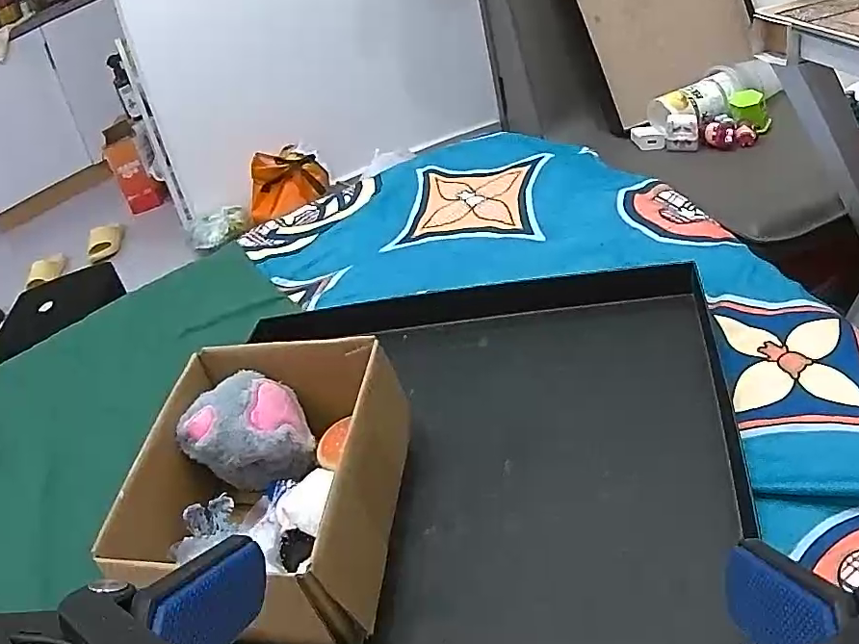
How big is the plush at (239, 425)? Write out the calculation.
Real size: about 7.9 cm
Endpoints: (218, 383), (269, 484)
Apparent size = sqrt((269 - 218)^2 + (484 - 383)^2) = 113 px
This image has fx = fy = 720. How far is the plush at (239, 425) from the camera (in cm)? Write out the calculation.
Distance from the camera = focal length * real size / apparent size = 720 * 7.9 / 113 = 50.3 cm
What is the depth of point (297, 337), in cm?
65.9
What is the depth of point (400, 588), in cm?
44.5
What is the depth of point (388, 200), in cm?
86.5
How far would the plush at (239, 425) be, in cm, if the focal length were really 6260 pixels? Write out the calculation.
Distance from the camera = focal length * real size / apparent size = 6260 * 7.9 / 113 = 437.6 cm
